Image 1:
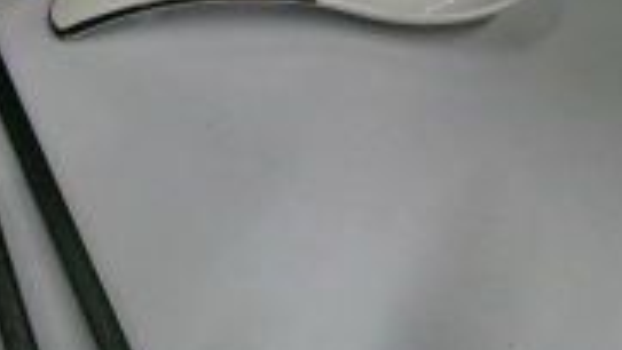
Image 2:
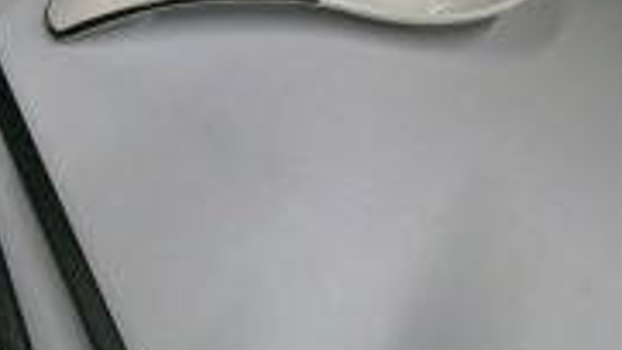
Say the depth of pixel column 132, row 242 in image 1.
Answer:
about 6.2 in
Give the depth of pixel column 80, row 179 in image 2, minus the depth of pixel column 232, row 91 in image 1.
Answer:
-1.0 in
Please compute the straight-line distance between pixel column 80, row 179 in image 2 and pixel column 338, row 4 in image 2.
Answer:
about 3.1 in
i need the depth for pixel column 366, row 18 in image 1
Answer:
about 8.2 in
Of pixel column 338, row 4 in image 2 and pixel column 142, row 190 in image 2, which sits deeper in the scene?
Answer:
pixel column 338, row 4 in image 2
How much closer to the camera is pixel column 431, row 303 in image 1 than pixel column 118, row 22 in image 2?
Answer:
1.1 in
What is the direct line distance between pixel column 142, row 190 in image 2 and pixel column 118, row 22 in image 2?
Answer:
about 2.1 in
